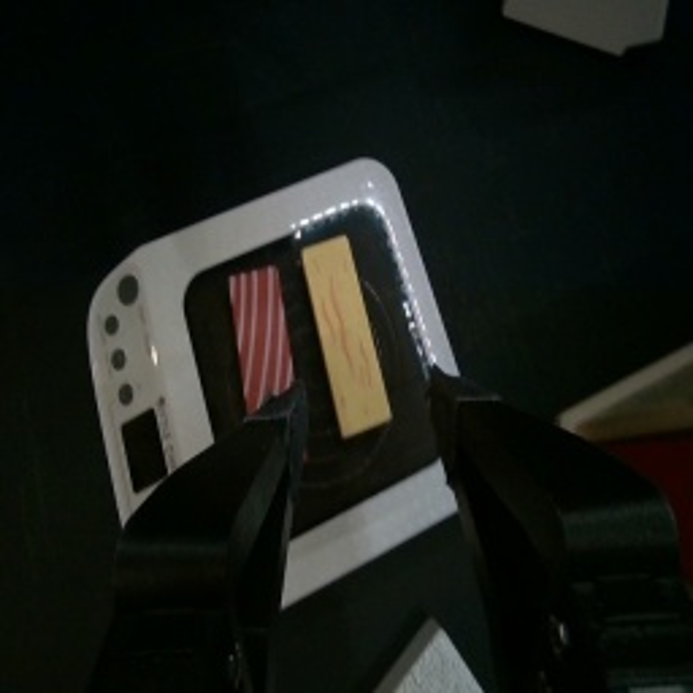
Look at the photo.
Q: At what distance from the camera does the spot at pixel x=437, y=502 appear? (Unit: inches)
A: 8.4in.
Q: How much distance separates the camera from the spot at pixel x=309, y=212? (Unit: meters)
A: 0.238m.
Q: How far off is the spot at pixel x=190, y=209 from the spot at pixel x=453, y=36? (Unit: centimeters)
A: 19.9cm.
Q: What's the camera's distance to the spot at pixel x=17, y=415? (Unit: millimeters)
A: 232mm.
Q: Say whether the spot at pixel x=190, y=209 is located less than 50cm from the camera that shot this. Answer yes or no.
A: Yes.
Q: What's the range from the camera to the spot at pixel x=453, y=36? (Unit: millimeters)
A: 292mm.
